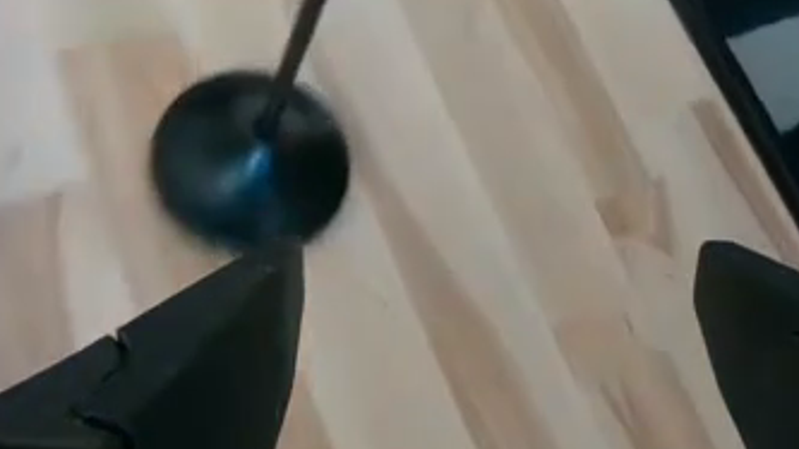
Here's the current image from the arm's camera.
### how far from the black holder located at (x=248, y=145) are the gripper tips right now
About 6.3in.

